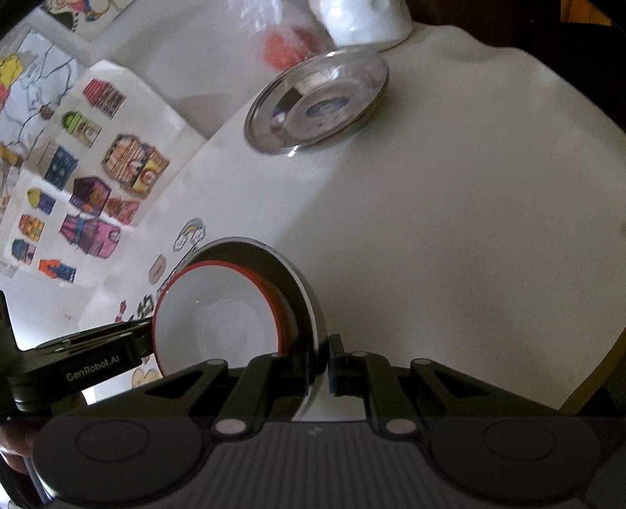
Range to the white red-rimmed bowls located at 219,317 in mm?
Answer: 151 mm
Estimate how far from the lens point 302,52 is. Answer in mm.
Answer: 282 mm
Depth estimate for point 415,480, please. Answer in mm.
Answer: 38 mm
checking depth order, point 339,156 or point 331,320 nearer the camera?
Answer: point 331,320
